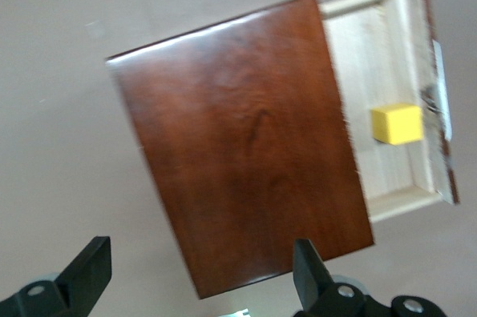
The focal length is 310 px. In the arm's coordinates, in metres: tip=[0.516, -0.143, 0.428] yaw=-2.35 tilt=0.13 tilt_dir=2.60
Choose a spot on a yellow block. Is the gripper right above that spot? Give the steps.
Yellow block: at (395, 121)
Where the gripper would land: (208, 139)
Gap right in the image: about 0.267 m
Gap up in the image: about 0.005 m
Image right, in the arm's axes = (cos(yaw), sin(yaw)) = (cos(-2.35), sin(-2.35)) = (-0.703, -0.711)
Image up, in the arm's axes = (-sin(yaw), cos(yaw)) = (0.711, -0.703)
Move = gap right * image right + gap up * image up = 0.267 * (-0.703, -0.711) + 0.005 * (0.711, -0.703) = (-0.184, -0.193) m
Goal = tip + move = (0.516, -0.143) + (-0.184, -0.193) = (0.332, -0.336) m
Length of the move = sqrt((-0.184)^2 + (-0.193)^2) = 0.267 m
Lined up (within 0.02 m)? 0.267 >= 0.02, so no
